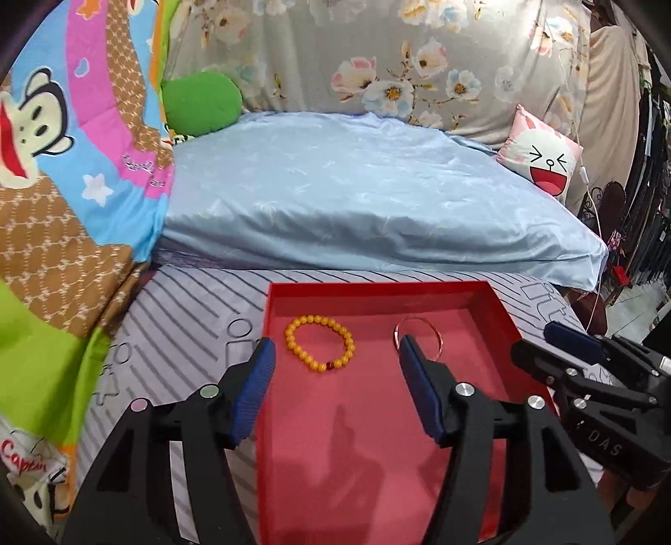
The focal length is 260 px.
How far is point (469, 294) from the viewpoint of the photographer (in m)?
0.270

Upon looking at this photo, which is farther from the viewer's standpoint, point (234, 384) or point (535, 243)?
point (535, 243)

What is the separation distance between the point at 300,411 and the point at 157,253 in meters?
0.358

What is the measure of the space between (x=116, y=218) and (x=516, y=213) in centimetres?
77.2

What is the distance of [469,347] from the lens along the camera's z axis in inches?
9.72

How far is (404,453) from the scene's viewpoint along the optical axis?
166 mm

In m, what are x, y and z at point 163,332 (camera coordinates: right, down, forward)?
(-0.185, 0.065, 0.227)

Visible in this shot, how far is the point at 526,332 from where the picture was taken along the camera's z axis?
0.868ft

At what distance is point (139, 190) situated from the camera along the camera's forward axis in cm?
32.9

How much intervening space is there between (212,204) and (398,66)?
3.090 ft

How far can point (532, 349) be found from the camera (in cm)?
11.5

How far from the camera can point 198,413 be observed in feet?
0.201

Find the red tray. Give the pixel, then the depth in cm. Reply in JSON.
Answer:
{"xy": [499, 310], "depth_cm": 23.5}

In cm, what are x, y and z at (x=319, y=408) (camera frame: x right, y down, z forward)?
(-1.3, 11.3, 19.4)

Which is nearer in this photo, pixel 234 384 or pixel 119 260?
pixel 234 384

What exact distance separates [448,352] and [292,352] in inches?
6.25

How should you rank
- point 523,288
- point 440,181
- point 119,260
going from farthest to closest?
point 440,181 > point 523,288 > point 119,260

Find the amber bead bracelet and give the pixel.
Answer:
[320,343]

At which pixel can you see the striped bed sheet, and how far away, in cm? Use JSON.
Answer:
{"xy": [189, 318], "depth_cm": 24.7}

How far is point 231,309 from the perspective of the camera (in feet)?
0.866
